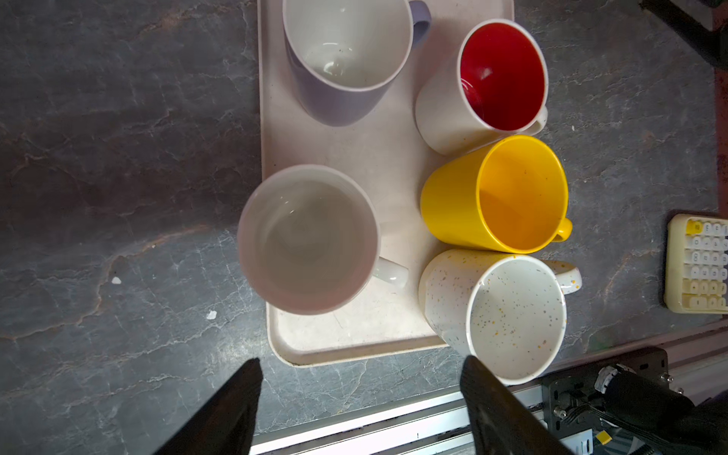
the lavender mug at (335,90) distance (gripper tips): 0.154 m
